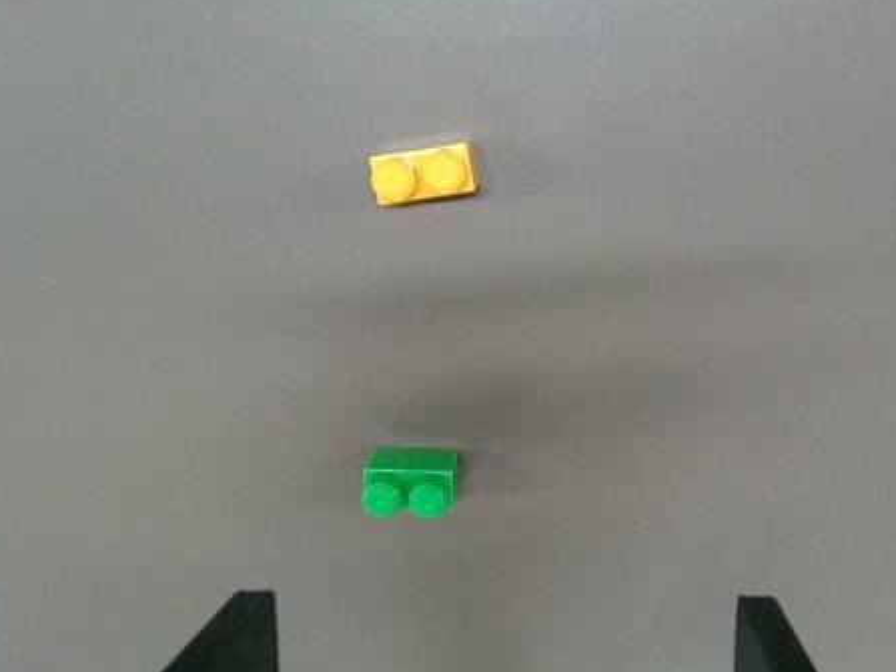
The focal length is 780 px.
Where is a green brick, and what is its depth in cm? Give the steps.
Pixel: (409, 482)
Edge pixels: (364, 480), (458, 484)
Apparent size = sqrt((458 - 364)**2 + (484 - 480)**2) = 94 px
Real size ~ 6.5 cm
Distance from the camera = focal length * real size / apparent size = 780 * 6.5 / 94 = 53.9 cm
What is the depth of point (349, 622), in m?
0.61
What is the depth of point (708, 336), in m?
0.56
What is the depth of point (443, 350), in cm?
55.5
